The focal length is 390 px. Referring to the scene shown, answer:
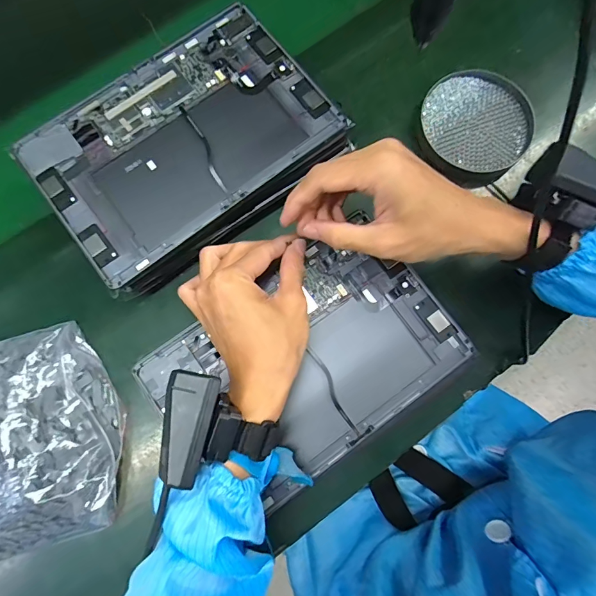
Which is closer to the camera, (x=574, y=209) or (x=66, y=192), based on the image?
(x=574, y=209)

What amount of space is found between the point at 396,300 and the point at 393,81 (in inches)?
9.82

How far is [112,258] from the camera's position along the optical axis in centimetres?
33.4

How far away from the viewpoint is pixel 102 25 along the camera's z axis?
2.037 ft

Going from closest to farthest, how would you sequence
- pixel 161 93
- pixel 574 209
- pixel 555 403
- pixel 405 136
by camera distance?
1. pixel 574 209
2. pixel 161 93
3. pixel 405 136
4. pixel 555 403

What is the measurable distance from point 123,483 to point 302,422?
6.81 inches

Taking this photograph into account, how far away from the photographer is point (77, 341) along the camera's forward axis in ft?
1.211

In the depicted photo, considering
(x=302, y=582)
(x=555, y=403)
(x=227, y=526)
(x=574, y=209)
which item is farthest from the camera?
(x=555, y=403)

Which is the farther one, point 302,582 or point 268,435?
point 302,582

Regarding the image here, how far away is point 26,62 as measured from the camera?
0.605 meters

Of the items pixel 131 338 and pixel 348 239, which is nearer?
pixel 348 239

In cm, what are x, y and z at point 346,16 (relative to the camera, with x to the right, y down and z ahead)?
(5.5, -32.2, 44.8)

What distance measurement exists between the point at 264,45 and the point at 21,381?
0.379 m

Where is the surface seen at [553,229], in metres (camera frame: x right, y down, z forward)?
(0.180, -0.048, 0.276)

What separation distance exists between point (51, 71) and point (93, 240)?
48.0 centimetres

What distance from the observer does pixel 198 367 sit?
34.5cm

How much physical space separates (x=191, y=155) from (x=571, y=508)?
0.394 metres

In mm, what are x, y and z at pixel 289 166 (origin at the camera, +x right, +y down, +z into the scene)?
(-8, -117, 347)

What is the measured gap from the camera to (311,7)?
0.456 m

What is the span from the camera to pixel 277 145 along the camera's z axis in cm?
35.9

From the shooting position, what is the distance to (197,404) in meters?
0.249

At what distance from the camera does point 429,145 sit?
0.394 m

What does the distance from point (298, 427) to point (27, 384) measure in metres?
0.243
